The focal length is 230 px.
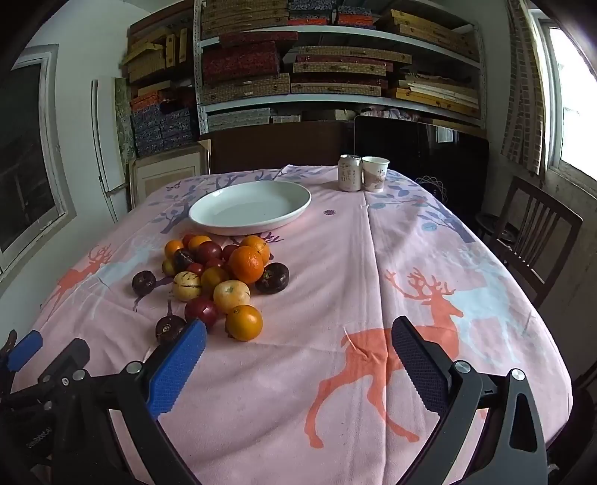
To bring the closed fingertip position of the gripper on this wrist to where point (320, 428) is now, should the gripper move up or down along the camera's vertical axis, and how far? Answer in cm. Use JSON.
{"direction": "down", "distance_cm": 10.0}

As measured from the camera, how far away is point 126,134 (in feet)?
3.638

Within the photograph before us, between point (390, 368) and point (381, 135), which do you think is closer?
point (390, 368)

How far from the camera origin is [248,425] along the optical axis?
0.473 feet

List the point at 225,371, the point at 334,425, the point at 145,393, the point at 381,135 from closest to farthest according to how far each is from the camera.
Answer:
the point at 145,393, the point at 334,425, the point at 225,371, the point at 381,135

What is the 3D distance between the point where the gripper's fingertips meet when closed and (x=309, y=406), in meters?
0.094

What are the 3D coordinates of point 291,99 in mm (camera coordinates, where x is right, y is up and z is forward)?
(-47, 876, 1082)

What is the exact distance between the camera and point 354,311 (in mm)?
248

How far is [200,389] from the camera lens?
170mm

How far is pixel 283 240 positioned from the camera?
14.93 inches

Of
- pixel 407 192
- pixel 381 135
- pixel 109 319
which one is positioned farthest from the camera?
pixel 381 135

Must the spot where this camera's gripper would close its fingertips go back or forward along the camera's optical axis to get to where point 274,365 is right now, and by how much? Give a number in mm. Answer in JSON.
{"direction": "forward", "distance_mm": 67}

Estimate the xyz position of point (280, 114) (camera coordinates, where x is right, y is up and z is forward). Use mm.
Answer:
(-119, 856, 1215)

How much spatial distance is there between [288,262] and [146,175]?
1424 mm

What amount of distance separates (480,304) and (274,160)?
4.104ft

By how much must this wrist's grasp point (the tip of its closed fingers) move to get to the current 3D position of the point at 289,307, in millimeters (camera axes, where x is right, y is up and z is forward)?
(-14, -25, 130)

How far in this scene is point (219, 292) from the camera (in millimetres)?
243

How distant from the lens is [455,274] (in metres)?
0.283

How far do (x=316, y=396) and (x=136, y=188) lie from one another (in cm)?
163.9

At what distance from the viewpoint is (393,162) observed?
1.145 meters

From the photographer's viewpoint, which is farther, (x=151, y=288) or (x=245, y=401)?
(x=151, y=288)

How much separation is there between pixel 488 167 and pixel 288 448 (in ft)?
5.709

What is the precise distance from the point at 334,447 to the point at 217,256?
0.909 ft

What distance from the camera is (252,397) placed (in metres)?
0.167

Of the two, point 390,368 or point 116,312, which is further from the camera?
point 116,312

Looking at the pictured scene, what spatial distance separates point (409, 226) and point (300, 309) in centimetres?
27.0

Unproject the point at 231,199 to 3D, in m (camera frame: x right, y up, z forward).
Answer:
(-0.164, 0.132, 0.519)
